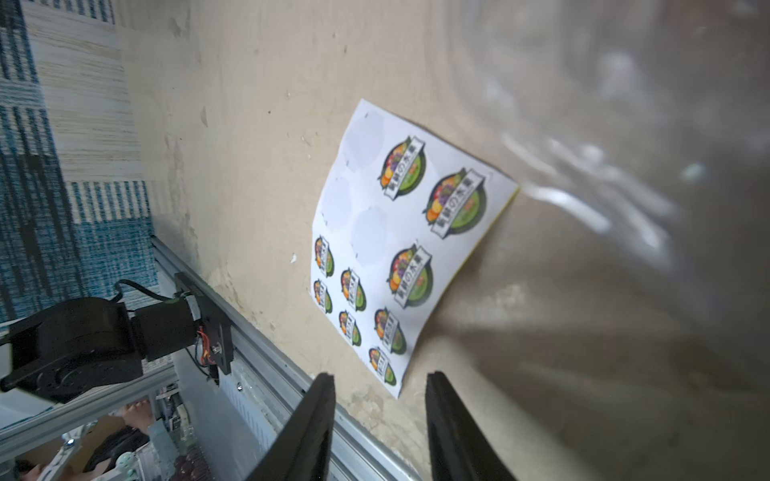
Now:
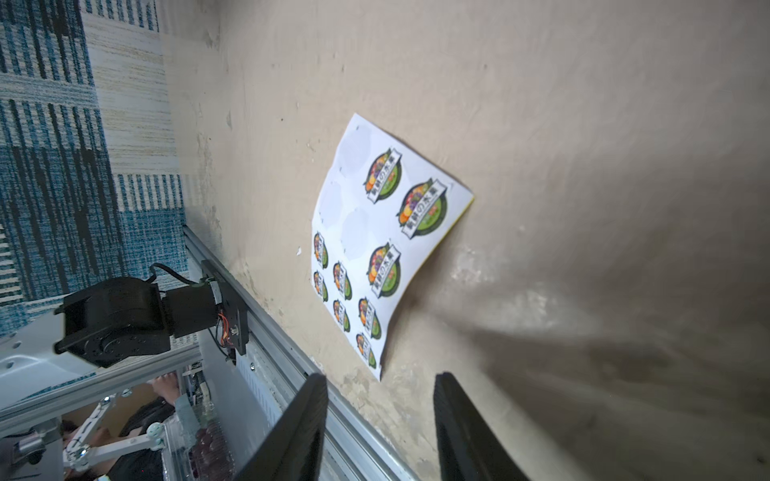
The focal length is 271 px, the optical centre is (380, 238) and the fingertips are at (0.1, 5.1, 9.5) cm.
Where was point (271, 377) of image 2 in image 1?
[262, 397]
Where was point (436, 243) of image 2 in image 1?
[476, 241]
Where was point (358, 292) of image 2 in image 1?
[374, 302]
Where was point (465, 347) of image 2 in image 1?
[507, 358]
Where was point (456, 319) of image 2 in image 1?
[498, 327]
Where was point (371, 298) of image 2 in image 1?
[394, 309]
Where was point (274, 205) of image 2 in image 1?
[262, 208]
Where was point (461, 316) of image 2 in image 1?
[504, 323]
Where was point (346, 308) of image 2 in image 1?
[357, 320]
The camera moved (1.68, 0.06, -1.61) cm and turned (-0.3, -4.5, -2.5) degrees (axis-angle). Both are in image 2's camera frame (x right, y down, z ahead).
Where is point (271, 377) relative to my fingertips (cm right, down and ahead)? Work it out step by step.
Match in image 1: (262, 397)
Lens distortion: small
With the camera's turn undone = (262, 397) rotated by (0.3, 4.5, 2.5) degrees = (280, 386)
Disparity in x = 280 - 271 = 9 px, too small to triangulate
Estimated depth ~ 29.7 cm
Right of the camera ~ -12.0 cm
Down from the camera ~ 14.2 cm
From the fingertips = (right, down, depth) - fingertips = (-12.0, 14.2, 29.7) - (0.1, 5.1, 9.5) = (-12.1, 9.1, 20.2) cm
Between the fingers? no
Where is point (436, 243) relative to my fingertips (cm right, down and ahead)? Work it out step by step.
Match in image 1: (476, 241)
Lens distortion: small
With the camera's turn undone = (476, 241) rotated by (0.3, 4.5, 2.5) degrees = (500, 244)
Disparity in x = 500 - 436 = 64 px
Pixels from centre = 500 - 380 = 120 px
Depth = (focal length * move right - pixels from centre * move ahead) / disparity = (271 * 1.68 - 120 * (-1.61)) / 64 = (455.28 - (-193.2)) / 64 = 648.48 / 64 = 10.1 cm
Right of the camera = (x - centre x) * depth / focal length = (436 - 380) * 10.1 / 271 = 2.1 cm
Down from the camera = (y - centre y) * depth / focal length = (243 - 238) * 10.1 / 271 = 0.2 cm
From the fingertips = (right, down, depth) - fingertips = (2.1, 0.2, 10.1) - (0.1, 5.1, 9.5) = (2.0, -4.9, 0.6) cm
Between the fingers? no
